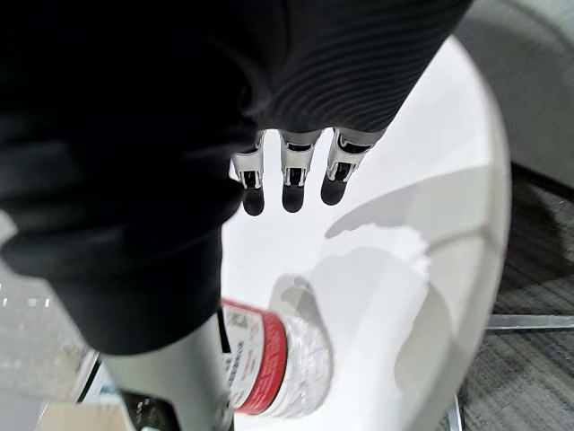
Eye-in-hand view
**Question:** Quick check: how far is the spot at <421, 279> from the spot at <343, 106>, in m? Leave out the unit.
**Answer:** 0.108

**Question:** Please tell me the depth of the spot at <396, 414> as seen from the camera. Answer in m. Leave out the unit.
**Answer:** 0.126

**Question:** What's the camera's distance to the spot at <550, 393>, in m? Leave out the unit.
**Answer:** 0.476

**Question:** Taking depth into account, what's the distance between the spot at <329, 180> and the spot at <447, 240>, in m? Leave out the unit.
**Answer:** 0.068

